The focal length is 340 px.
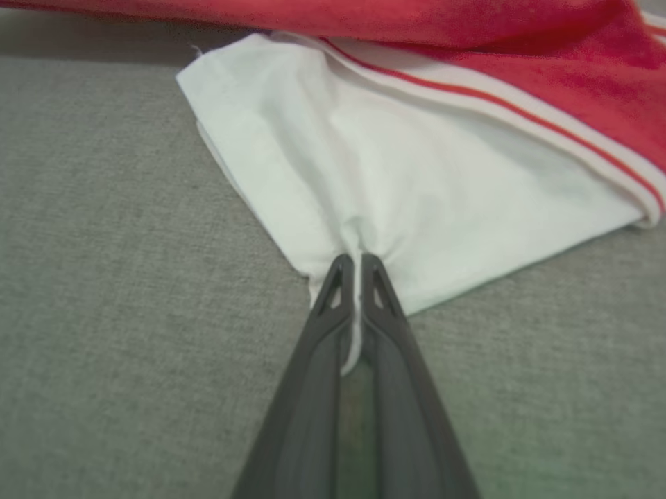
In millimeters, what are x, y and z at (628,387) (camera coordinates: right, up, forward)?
(70, -33, 74)

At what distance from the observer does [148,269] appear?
0.350 feet

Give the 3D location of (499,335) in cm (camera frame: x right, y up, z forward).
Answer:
(4.2, -2.2, 8.3)

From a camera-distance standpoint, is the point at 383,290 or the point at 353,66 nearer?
the point at 383,290

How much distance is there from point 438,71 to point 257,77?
0.064 m

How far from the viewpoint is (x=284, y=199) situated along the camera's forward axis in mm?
107

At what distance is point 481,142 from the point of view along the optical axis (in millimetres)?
107

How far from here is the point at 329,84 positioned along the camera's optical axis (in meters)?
0.123

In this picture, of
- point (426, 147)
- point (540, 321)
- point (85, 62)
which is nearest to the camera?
point (540, 321)

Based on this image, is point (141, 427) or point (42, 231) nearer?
point (141, 427)

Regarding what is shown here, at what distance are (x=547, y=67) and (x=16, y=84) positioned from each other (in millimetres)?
232

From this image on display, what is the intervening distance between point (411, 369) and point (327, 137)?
74mm

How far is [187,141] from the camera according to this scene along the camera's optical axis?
12.9cm

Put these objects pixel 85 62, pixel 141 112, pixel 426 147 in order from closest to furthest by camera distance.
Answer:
1. pixel 426 147
2. pixel 141 112
3. pixel 85 62

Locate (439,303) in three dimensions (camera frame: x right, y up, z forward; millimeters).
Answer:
(28, -14, 88)

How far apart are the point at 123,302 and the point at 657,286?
0.489ft

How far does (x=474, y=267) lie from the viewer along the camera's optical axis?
90 millimetres

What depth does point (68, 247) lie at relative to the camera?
11.5 centimetres

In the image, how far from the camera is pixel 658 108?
97 millimetres

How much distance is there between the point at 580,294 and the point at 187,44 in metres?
0.188

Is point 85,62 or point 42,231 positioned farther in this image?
point 85,62

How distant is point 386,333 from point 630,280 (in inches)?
2.78

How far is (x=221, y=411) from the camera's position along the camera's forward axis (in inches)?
3.35
